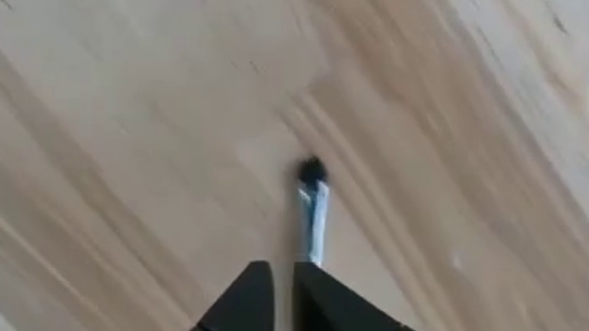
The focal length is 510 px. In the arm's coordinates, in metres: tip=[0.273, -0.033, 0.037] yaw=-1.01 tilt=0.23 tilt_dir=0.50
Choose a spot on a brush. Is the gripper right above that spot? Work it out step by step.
Brush: at (313, 209)
Where the gripper would land: (270, 233)
Gap right in the picture: about 0.013 m
Gap up in the picture: about 0.007 m
Picture right, in the arm's axes = (cos(yaw), sin(yaw)) = (cos(-1.01), sin(-1.01)) = (0.532, -0.847)
Picture up, in the arm's axes = (-sin(yaw), cos(yaw)) = (0.847, 0.532)
Move = gap right * picture right + gap up * picture up = 0.013 * (0.532, -0.847) + 0.007 * (0.847, 0.532) = (0.013, -0.007) m
Goal = tip + move = (0.273, -0.033) + (0.013, -0.007) = (0.286, -0.040) m
Distance to move = sqrt(0.013^2 + (-0.007)^2) = 0.015 m
Lined up (within 0.02 m)? 0.015 < 0.02, so yes
